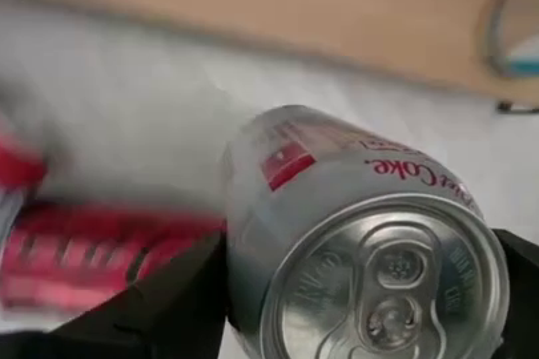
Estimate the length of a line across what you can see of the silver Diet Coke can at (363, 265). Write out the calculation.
Physical size ≈ 5.8 cm
Edge pixels: (228, 269), (506, 261)
Apparent size = √((506 - 228)² + (269 - 261)²) = 278 px
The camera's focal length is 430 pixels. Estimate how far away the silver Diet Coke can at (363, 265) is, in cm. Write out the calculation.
Distance = focal length × physical size / apparent size = 430 × 5.8 / 278 = 9.0 cm
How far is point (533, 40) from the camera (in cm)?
22.3
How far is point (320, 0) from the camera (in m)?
0.24
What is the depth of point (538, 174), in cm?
34.4
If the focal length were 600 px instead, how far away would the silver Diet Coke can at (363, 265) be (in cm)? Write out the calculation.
Distance = focal length × physical size / apparent size = 600 × 5.8 / 278 = 12.5 cm
